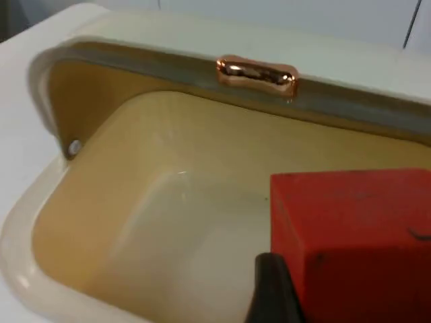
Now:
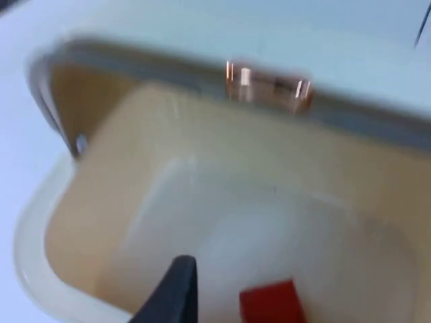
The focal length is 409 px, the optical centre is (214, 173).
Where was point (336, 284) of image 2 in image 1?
hidden
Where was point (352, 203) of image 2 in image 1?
hidden
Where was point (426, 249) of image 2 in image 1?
hidden
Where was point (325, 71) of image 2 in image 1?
hidden
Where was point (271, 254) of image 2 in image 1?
hidden
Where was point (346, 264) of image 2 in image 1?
hidden
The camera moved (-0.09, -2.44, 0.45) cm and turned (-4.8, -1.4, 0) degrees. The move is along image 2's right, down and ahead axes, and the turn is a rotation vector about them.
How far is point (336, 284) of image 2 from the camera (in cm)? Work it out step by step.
Match in image 1: hidden, so can't triangulate
Depth ≈ 41.0 cm
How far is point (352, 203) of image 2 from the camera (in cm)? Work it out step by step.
Match in image 1: hidden, so can't triangulate
Depth ≈ 45.5 cm
